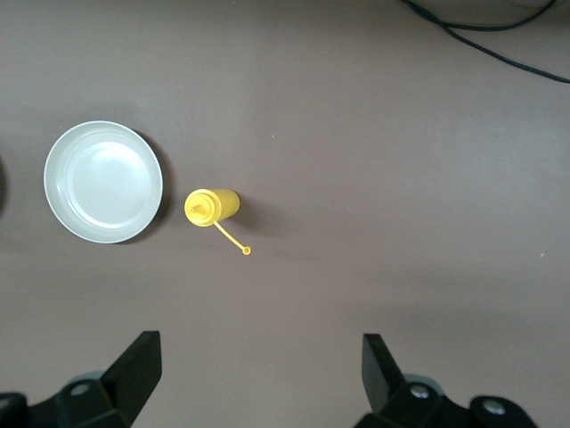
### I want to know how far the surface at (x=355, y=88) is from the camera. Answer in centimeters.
54.5cm

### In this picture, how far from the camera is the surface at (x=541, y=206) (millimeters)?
551mm

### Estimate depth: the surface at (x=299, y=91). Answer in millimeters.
549mm

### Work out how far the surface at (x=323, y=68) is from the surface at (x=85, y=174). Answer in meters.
0.429m

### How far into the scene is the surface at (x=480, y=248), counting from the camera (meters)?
0.562m

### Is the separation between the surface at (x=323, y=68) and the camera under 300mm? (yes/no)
No

